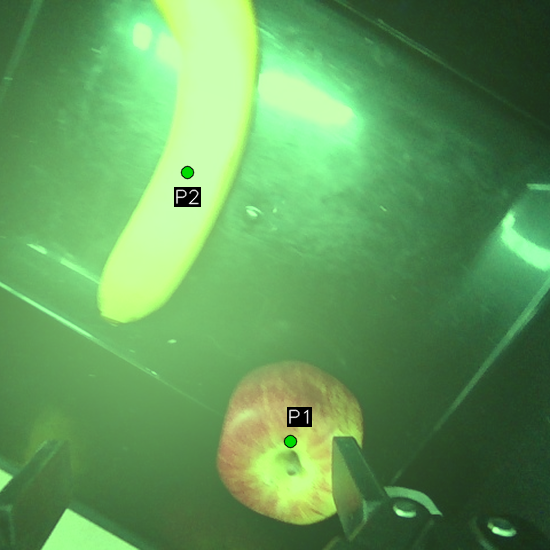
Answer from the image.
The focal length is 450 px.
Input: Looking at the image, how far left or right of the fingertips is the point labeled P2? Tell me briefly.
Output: 1.0 cm to the left, roughly.
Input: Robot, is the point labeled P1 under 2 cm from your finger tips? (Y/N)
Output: N
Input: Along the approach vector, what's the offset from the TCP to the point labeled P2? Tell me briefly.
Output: About 4.4 cm.
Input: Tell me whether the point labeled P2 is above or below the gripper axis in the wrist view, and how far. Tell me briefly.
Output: Estimate: 10.7 cm up.
